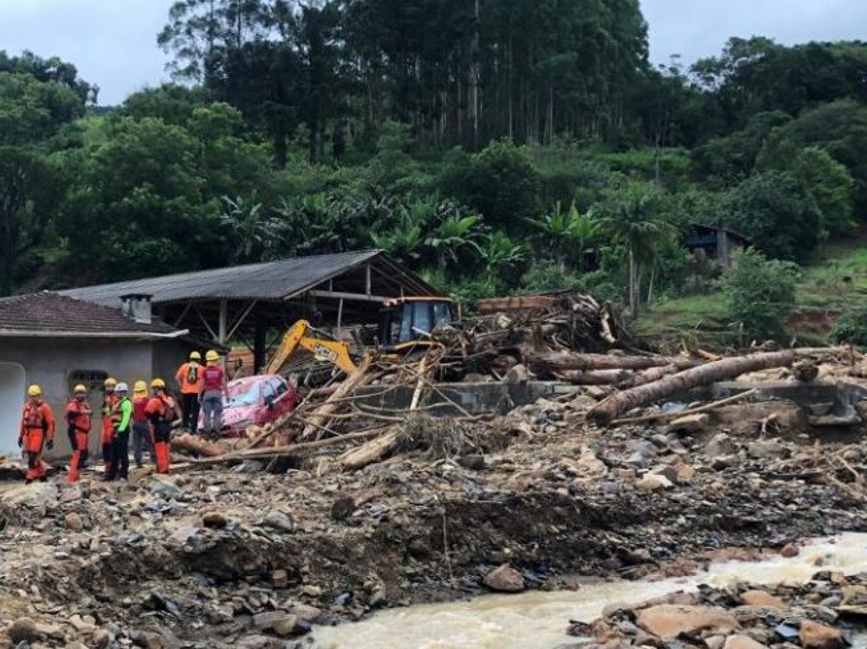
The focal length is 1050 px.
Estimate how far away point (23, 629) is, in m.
7.16
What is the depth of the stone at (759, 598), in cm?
859.4
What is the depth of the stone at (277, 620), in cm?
859.4
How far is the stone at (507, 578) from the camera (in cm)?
993.8
